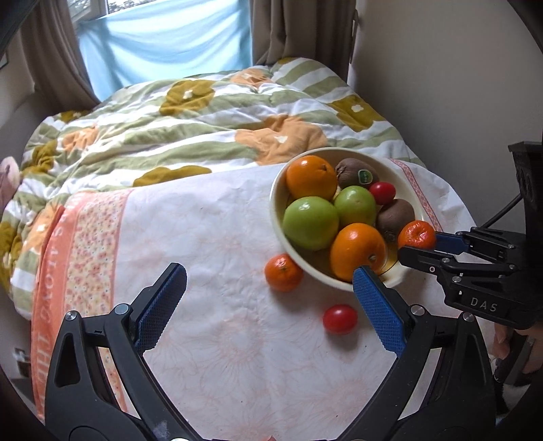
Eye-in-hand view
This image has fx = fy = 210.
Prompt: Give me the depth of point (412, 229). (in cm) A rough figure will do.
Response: Around 15 cm.

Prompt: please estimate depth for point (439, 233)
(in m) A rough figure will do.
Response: Around 0.15 m.

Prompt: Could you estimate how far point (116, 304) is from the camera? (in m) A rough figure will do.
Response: That's 0.18 m.

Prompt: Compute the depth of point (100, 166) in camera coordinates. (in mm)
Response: Its depth is about 569 mm.

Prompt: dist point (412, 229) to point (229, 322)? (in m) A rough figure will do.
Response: Close to 0.19 m.

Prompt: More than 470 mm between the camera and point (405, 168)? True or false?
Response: false

